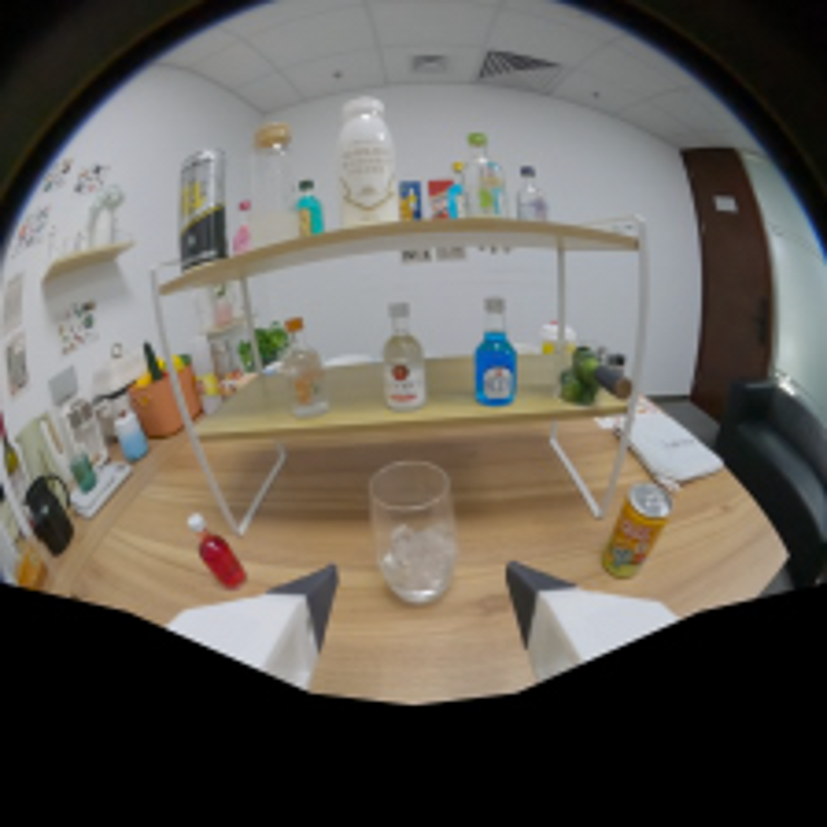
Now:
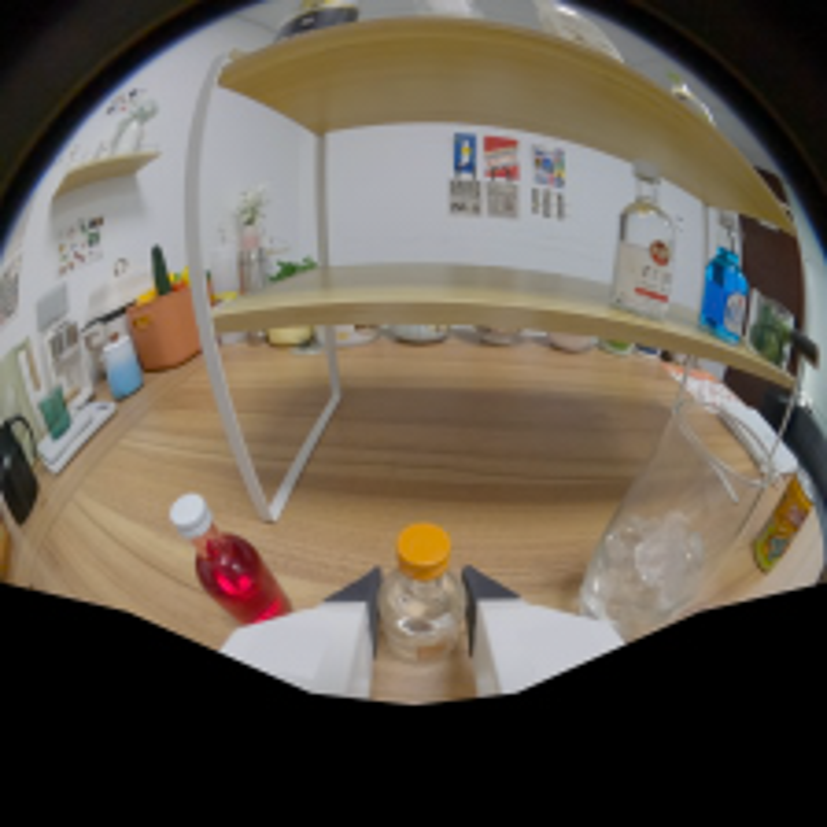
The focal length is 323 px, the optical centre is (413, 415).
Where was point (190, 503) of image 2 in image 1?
[195, 518]
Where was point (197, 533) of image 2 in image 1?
[198, 530]
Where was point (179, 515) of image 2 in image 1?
[191, 522]
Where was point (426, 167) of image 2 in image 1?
hidden
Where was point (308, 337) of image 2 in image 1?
hidden
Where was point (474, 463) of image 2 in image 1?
[358, 496]
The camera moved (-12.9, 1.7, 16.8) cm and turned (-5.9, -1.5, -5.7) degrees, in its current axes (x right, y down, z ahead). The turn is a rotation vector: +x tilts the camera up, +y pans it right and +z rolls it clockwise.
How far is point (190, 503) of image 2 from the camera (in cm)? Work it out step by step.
Same point in image 1: (195, 518)
Lens distortion: too large to triangulate
Depth by eye ~ 10.8 cm
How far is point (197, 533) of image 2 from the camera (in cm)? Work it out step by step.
Same point in image 1: (198, 530)
Lens distortion: too large to triangulate
Depth by eye ~ 10.4 cm
